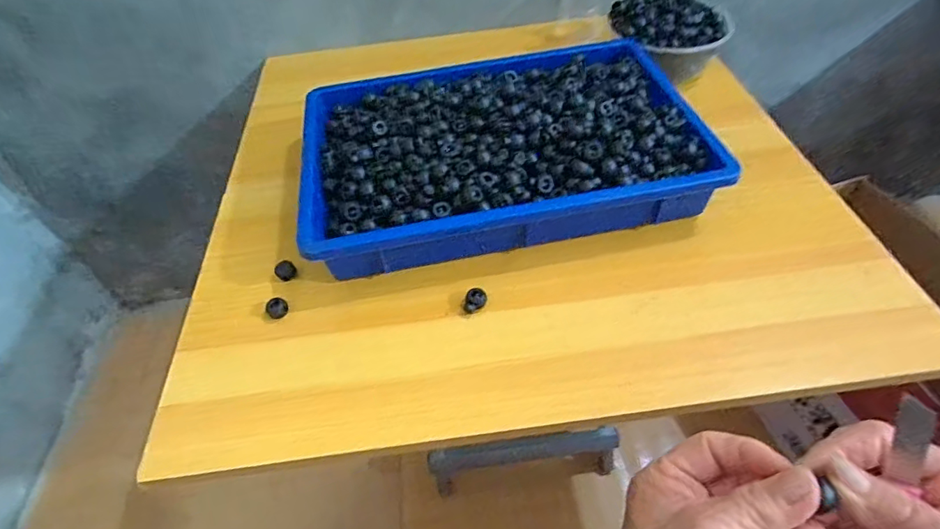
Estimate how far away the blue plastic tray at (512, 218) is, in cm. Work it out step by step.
Edges: (296, 235), (738, 162)
Physical size: about 43.2 cm
Apparent size = sqrt((738 - 296)^2 + (235 - 162)^2) = 448 px
Focal length: about 500 px
Distance = focal length * physical size / apparent size = 500 * 43.2 / 448 = 48.2 cm
